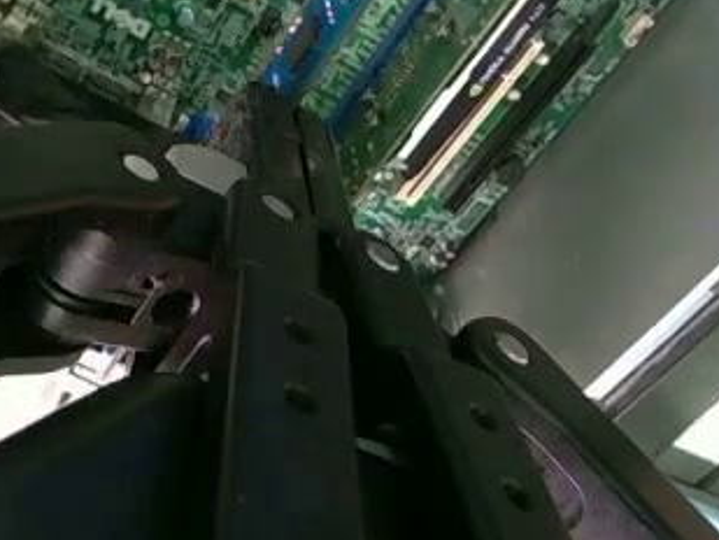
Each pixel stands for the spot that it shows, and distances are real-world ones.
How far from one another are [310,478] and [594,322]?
0.249 m

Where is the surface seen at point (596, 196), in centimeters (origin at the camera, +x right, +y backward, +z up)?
(8.6, -35.8, 2.8)

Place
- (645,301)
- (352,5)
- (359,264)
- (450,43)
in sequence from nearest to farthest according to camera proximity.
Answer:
1. (359,264)
2. (352,5)
3. (645,301)
4. (450,43)

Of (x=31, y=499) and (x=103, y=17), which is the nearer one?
(x=31, y=499)

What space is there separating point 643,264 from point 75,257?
232 mm

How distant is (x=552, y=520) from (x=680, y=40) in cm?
30.3

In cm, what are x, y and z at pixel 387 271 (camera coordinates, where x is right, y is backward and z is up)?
(0.4, -13.2, 0.0)

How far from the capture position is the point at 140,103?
1.236ft

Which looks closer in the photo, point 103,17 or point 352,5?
point 352,5

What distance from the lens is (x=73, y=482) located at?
0.238ft

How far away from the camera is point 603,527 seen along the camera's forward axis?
114 millimetres

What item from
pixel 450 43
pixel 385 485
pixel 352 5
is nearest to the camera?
pixel 385 485

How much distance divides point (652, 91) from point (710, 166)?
6.6cm

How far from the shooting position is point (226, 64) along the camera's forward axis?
1.216ft

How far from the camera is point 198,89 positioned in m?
0.376

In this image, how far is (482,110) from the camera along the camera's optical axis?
373 mm

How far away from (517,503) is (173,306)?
0.049 meters

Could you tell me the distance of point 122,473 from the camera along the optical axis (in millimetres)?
76

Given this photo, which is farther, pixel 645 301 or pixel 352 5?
pixel 645 301

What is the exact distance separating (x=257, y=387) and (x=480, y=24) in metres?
0.238

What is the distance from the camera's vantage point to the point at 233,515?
7.0 cm

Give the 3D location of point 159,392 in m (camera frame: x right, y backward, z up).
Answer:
(-0.019, -0.087, -0.012)

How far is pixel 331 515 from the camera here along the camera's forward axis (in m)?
0.076
